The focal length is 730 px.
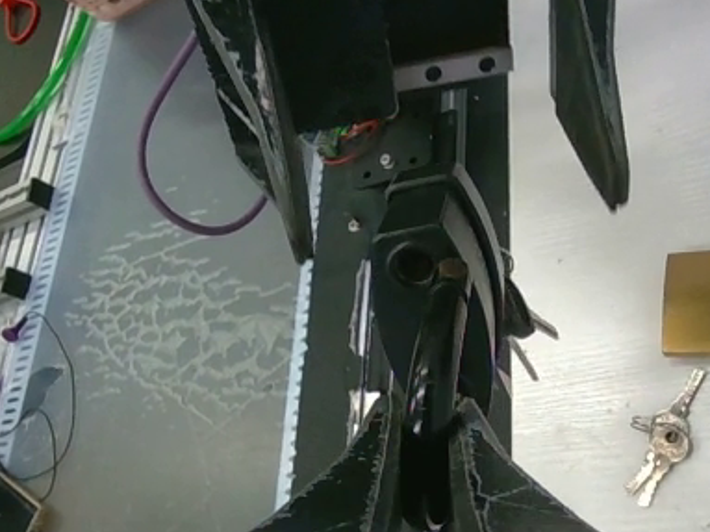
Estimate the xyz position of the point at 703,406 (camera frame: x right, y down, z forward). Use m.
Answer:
(0.177, 0.071, 0.346)

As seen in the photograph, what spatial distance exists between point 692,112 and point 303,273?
29.1cm

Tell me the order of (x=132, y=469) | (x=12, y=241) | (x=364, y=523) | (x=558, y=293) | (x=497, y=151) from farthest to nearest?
(x=12, y=241), (x=132, y=469), (x=497, y=151), (x=558, y=293), (x=364, y=523)

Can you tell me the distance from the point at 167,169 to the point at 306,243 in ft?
1.805

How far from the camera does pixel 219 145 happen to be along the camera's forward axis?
68.5 centimetres

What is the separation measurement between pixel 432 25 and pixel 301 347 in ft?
1.015

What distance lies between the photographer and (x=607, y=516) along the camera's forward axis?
0.353 m

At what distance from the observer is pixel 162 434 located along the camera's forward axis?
1.895 feet

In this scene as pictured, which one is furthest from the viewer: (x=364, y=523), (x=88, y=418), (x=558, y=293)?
(x=88, y=418)

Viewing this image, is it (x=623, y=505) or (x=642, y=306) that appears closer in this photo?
(x=623, y=505)

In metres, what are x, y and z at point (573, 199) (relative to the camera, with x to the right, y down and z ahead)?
(0.136, -0.041, 0.443)

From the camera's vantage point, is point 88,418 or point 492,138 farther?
point 88,418

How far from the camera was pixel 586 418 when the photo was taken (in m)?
0.381

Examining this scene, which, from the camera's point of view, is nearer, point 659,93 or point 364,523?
point 364,523

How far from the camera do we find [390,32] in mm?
259

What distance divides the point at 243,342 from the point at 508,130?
0.825ft

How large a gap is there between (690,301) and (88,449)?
501 millimetres

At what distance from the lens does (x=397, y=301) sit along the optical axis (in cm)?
15.8

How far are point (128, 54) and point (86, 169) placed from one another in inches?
5.71

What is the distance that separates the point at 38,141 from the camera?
3.022 feet

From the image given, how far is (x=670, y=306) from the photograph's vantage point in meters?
0.361

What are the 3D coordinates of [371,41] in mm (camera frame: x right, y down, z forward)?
(6, -74, 248)

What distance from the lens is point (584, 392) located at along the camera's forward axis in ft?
1.273
